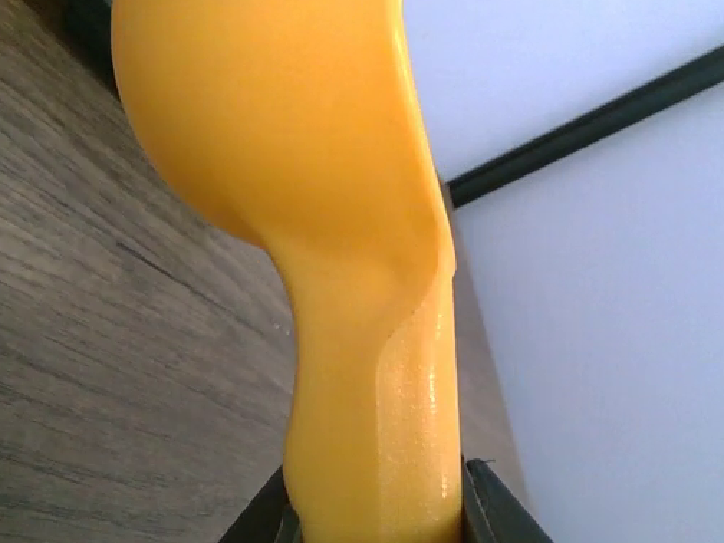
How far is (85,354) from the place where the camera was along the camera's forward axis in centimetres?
15.8

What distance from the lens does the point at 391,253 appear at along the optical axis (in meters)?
0.080

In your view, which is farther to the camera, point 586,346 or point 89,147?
point 586,346

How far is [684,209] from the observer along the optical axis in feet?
1.956

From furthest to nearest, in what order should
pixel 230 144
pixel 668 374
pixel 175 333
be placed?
1. pixel 668 374
2. pixel 175 333
3. pixel 230 144

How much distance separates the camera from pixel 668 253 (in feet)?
1.894

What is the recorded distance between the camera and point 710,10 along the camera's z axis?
2.039ft

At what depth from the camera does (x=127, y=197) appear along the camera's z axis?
20.1cm

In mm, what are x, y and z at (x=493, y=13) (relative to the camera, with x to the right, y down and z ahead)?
(140, -274, 602)

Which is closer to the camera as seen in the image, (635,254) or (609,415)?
(609,415)

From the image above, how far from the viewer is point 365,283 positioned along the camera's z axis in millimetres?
79

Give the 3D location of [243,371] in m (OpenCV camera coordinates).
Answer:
(-0.046, 0.039, 0.215)

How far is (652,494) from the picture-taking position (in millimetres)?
465

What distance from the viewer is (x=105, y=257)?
18.0 cm

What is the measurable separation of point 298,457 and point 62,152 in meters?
0.153

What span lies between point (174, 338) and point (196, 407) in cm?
2.5

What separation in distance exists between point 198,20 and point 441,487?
2.73 inches

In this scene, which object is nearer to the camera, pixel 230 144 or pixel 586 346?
pixel 230 144

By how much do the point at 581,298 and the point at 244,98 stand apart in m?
0.589

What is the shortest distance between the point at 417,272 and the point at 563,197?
0.666 m

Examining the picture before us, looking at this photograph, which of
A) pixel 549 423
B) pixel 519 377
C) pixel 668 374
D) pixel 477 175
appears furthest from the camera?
pixel 477 175

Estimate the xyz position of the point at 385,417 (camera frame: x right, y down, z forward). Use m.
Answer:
(0.003, 0.019, 0.074)

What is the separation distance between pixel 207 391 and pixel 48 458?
63 millimetres
